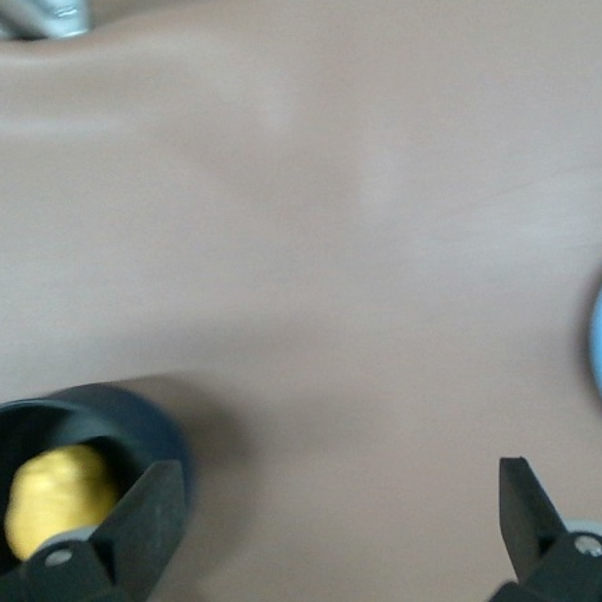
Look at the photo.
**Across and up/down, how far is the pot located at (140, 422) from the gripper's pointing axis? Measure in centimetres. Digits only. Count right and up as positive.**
-15.7, -7.3

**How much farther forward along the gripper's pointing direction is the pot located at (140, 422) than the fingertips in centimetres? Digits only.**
21.2

